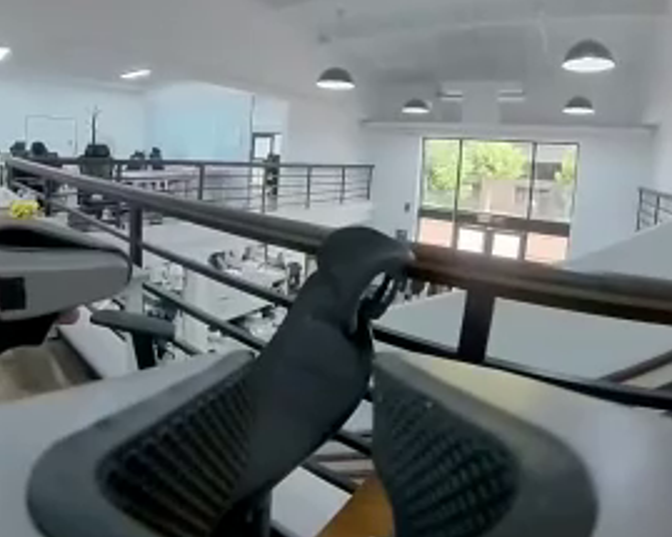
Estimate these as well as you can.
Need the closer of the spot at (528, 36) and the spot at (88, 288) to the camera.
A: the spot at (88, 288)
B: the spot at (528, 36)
A
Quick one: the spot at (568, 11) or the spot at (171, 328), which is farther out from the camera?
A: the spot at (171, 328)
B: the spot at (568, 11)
B
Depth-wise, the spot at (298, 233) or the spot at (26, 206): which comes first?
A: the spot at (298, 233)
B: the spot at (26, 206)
A
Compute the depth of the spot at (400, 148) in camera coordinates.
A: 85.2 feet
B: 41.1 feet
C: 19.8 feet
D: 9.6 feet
C
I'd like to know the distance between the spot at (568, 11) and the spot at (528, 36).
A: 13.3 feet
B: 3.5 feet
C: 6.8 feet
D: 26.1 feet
B
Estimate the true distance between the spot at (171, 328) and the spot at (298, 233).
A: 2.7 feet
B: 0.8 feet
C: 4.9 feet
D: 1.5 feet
D
